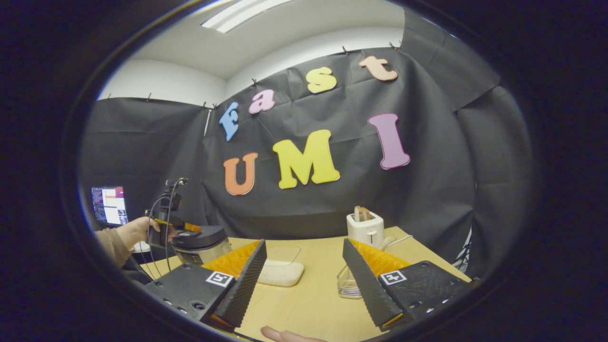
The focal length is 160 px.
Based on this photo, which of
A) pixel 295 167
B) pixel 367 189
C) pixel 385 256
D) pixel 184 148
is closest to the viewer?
pixel 385 256

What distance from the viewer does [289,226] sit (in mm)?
860

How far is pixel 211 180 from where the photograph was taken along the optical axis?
1090mm

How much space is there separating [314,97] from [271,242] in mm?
1019

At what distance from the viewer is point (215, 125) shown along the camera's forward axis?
1139 mm

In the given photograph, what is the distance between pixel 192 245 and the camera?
1.322 feet

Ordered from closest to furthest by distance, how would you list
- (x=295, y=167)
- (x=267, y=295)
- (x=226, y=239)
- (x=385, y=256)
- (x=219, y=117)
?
(x=385, y=256)
(x=267, y=295)
(x=226, y=239)
(x=295, y=167)
(x=219, y=117)

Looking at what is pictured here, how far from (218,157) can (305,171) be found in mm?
739

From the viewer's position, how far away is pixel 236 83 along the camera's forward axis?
173.6 cm

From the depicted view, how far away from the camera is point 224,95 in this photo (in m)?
1.76

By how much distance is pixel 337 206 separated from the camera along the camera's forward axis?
29.70 inches

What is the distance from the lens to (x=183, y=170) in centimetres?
97.8

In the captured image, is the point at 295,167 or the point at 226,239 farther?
the point at 295,167

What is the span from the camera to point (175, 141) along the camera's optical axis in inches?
38.09

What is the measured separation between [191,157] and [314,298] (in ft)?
4.43

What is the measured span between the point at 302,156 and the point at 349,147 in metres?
0.25

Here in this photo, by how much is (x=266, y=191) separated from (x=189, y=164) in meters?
0.76

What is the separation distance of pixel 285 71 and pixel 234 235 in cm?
147.0

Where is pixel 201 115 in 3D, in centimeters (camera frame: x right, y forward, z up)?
(-94.5, 113.4, 75.5)

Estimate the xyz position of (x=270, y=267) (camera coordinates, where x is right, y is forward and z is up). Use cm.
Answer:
(-10.6, 47.6, -32.8)

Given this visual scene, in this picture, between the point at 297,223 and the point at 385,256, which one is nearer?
the point at 385,256

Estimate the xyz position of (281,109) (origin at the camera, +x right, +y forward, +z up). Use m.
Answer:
(-0.119, 0.889, 0.554)
